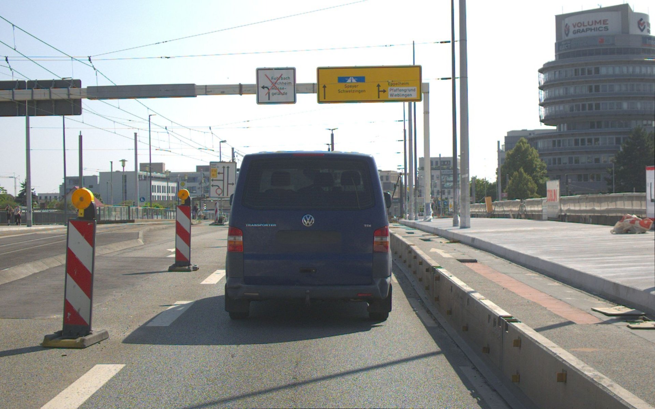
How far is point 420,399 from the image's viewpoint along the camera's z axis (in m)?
8.48

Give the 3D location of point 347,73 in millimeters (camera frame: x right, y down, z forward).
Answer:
(1221, -7000, 64837)

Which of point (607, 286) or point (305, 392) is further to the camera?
point (607, 286)

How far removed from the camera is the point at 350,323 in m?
13.1

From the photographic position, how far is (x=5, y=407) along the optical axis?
8083 mm

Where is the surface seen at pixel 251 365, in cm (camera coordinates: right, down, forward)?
(-63, 141, 1006)

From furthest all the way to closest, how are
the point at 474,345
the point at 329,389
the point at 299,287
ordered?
the point at 299,287, the point at 474,345, the point at 329,389

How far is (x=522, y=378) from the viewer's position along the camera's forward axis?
8.25 metres

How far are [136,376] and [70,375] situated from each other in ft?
1.75

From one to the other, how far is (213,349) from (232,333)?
1142 mm

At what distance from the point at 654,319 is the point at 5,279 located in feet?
31.6

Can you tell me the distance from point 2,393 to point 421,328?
532cm

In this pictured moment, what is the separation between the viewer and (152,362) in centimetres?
1025

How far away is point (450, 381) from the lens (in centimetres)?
923

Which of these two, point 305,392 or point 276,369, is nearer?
point 305,392

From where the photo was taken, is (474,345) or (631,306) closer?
(474,345)

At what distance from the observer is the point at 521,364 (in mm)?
8318

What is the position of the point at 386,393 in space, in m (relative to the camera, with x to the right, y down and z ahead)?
(0.46, 1.45, 8.80)

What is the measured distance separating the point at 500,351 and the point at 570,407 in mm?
2727

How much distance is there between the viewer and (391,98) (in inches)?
2551

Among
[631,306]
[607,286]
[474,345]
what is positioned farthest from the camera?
[607,286]

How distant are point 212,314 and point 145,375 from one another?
447 cm

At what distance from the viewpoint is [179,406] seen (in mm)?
8256
